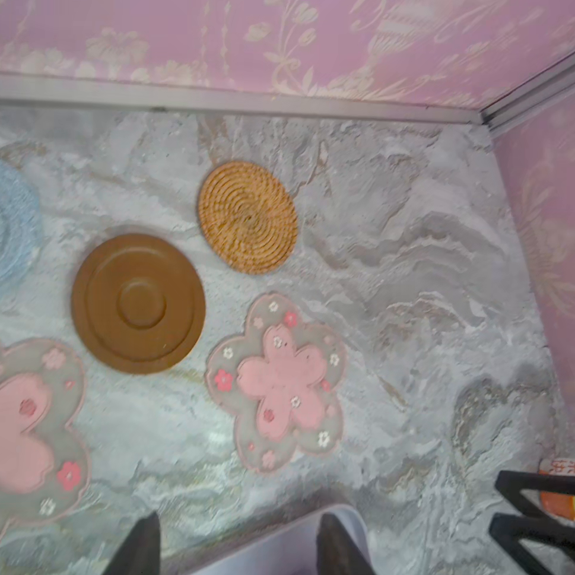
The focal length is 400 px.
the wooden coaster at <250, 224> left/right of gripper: Right.
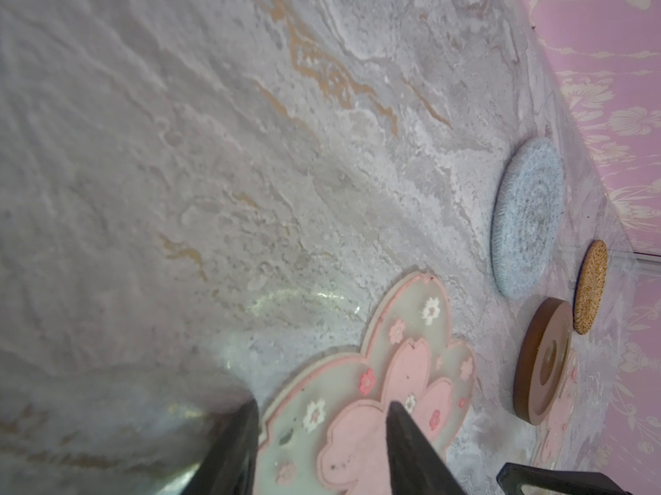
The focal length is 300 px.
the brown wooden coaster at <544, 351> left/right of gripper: Right.
